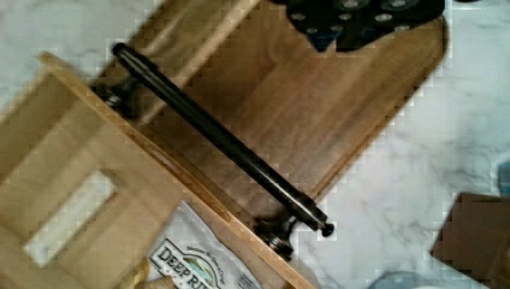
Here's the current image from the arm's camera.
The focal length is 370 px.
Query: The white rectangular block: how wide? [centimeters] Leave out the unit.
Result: 2.9
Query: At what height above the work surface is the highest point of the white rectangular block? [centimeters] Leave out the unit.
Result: 6.2
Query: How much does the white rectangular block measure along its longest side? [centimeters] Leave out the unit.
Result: 11.8
